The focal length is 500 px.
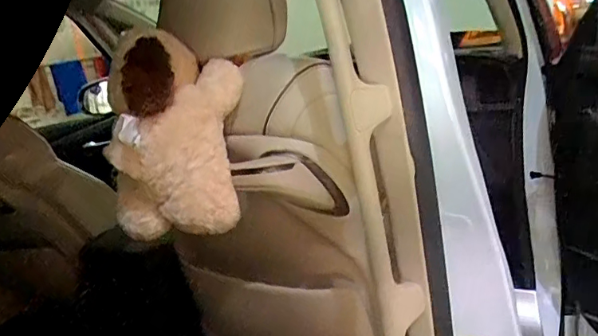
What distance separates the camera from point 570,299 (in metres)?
1.56

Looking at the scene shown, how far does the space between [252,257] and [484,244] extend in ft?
1.33

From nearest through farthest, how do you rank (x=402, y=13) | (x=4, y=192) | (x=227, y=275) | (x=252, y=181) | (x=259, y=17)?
(x=402, y=13) < (x=252, y=181) < (x=259, y=17) < (x=227, y=275) < (x=4, y=192)

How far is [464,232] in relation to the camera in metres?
0.73

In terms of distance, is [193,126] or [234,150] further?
[234,150]

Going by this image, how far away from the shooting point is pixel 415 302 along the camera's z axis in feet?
2.36

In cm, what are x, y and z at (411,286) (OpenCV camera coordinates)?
(15.9, 16.8, 71.0)

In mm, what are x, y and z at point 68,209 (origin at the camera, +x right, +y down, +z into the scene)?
(-574, 104, 1244)

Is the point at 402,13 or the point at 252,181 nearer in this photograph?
the point at 402,13

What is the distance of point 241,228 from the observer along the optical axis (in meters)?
0.87

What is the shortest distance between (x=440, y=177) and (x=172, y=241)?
55.9 cm

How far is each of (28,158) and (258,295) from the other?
2.266 ft

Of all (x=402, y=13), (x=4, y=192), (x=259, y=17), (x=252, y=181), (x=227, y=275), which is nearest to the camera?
(x=402, y=13)

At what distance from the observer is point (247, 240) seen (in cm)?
88.7

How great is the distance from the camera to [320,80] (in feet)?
2.21

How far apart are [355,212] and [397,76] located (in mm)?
228

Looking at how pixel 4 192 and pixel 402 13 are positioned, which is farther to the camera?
pixel 4 192

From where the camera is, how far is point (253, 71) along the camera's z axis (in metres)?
0.76

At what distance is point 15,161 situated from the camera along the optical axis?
118.7 centimetres

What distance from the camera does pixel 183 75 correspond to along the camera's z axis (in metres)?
0.70

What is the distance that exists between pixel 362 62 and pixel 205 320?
75.7 cm

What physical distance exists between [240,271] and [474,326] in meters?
0.43

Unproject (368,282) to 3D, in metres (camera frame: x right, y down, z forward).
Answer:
(0.112, 0.184, 0.805)
